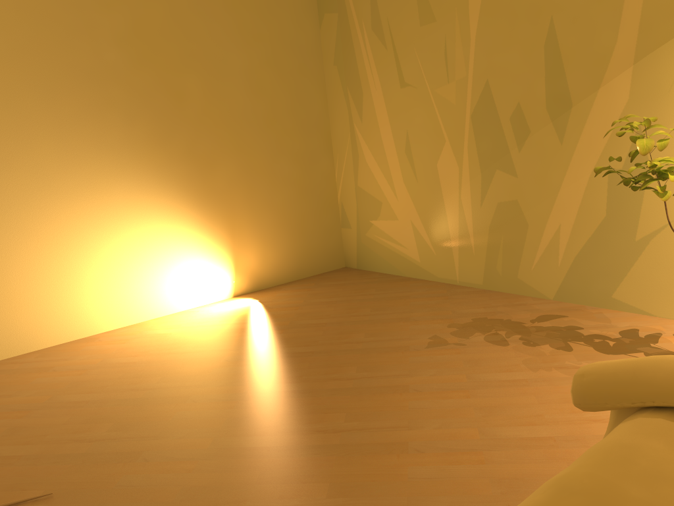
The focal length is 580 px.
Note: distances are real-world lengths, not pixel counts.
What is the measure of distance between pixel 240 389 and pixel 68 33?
78.9 inches

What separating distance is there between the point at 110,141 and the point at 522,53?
2.10 meters

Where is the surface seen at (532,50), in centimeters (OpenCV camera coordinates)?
(88, -92, 265)

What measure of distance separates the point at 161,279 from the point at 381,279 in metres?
1.31

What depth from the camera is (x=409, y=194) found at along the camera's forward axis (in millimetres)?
3446

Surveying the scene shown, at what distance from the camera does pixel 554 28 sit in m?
2.54

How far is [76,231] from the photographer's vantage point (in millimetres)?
2993

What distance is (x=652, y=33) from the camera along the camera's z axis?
2.24 m

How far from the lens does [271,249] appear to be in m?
3.71

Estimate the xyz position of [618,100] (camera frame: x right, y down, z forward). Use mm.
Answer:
(1151, -623, 2388)

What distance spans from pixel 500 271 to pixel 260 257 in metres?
1.48

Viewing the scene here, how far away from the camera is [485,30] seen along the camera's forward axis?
9.25 ft

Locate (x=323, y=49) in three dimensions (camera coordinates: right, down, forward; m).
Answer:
(-0.09, -1.33, 3.81)

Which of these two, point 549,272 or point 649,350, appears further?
point 549,272

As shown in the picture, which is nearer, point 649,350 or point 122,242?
point 649,350

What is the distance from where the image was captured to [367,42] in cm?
347

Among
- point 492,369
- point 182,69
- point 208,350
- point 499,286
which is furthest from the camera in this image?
point 182,69

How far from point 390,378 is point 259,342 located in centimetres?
78

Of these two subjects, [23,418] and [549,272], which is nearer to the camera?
[23,418]

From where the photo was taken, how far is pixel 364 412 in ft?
6.13

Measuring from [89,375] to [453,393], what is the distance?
1.54m

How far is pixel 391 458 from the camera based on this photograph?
159cm

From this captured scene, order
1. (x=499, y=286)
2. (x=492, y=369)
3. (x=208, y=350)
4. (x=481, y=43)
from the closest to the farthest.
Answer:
1. (x=492, y=369)
2. (x=208, y=350)
3. (x=481, y=43)
4. (x=499, y=286)
